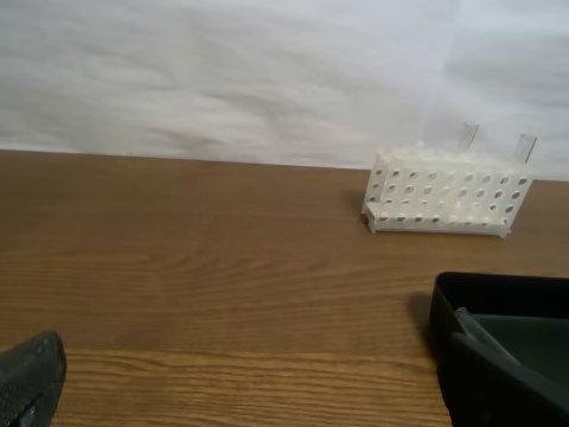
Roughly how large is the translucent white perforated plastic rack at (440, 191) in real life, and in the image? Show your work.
Actual span ≈ 18.9 cm
Edge pixels: (366, 189), (526, 195)
Apparent span = √((526 − 366)² + (195 − 189)²) = 160 px
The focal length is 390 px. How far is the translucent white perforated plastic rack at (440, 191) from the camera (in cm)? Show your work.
Distance from the camera = focal length × actual span / apparent span = 390 × 18.9 / 160 = 46.1 cm
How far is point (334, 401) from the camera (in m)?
0.274
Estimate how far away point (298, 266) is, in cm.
40.8
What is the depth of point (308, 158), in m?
0.635
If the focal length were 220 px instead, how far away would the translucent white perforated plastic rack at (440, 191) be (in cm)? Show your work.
Distance from the camera = focal length × actual span / apparent span = 220 × 18.9 / 160 = 26.0 cm
